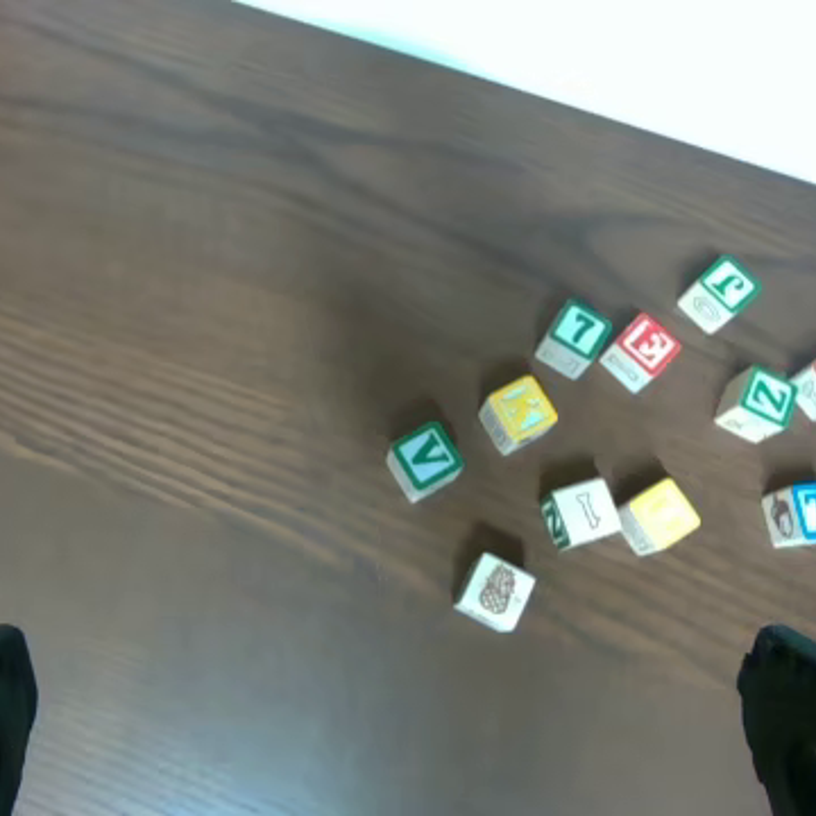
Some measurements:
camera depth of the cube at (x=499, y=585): 38cm.
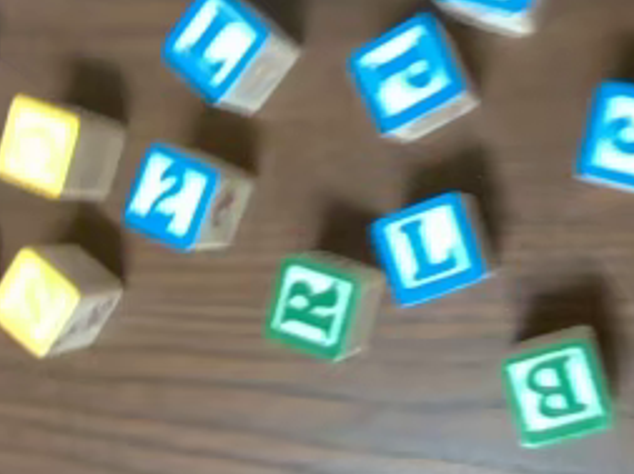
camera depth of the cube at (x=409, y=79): 26cm.
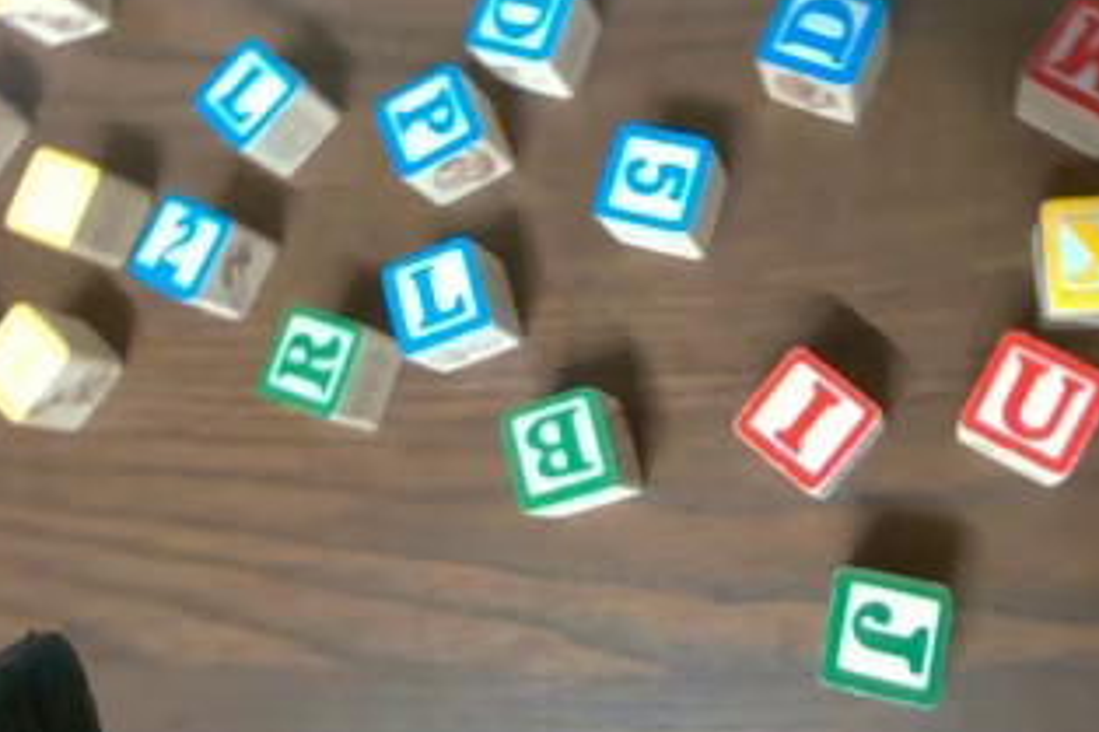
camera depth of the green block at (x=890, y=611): 29cm.
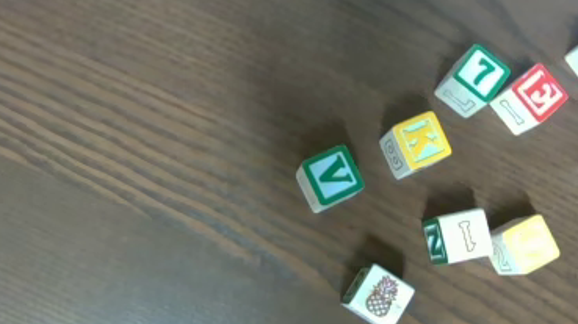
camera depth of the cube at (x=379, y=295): 30cm.
